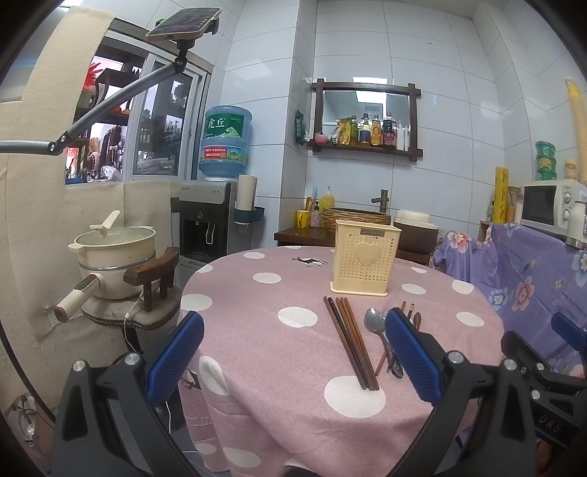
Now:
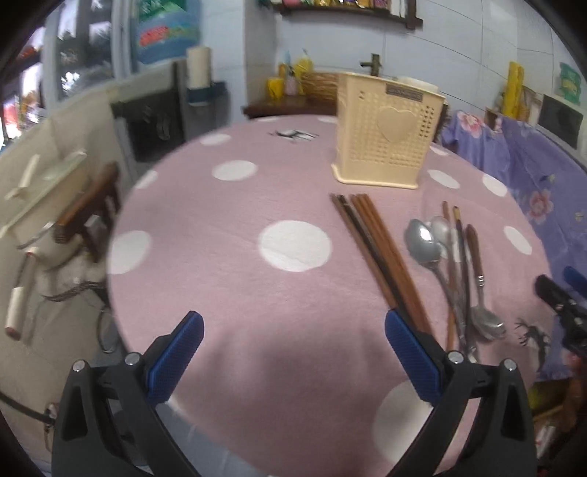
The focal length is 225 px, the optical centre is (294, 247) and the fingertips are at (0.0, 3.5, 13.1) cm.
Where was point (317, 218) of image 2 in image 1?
[314, 308]
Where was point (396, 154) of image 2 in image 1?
[369, 273]
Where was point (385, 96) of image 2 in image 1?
[360, 236]
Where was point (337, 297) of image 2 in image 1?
[316, 339]
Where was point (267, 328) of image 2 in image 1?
[277, 345]
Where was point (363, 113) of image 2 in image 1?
[347, 248]
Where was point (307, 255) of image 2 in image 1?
[304, 321]
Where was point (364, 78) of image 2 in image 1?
[347, 225]
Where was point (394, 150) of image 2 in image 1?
[368, 270]
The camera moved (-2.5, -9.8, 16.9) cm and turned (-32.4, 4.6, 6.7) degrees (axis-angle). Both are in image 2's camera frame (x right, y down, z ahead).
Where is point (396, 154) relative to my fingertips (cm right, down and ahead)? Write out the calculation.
Match in image 1: (369, 273)
Lens distortion: too large to triangulate
Depth ≈ 27.2 cm
Right of the camera ≈ 14.2 cm
Down from the camera ≈ -12.9 cm
Offset = (right, down, depth) − fingertips = (14.2, -12.9, 27.2) − (0.0, 3.5, 13.1) = (14.2, -16.4, 14.1) cm
Between the fingers? no
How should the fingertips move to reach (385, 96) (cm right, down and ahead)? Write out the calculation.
Match in image 1: (360, 236)
Lens distortion: too large to triangulate
Depth ≈ 21.1 cm
Right of the camera ≈ 11.0 cm
Down from the camera ≈ -18.2 cm
Offset = (right, down, depth) − fingertips = (11.0, -18.2, 21.1) − (0.0, 3.5, 13.1) = (11.0, -21.7, 8.0) cm
Between the fingers? no
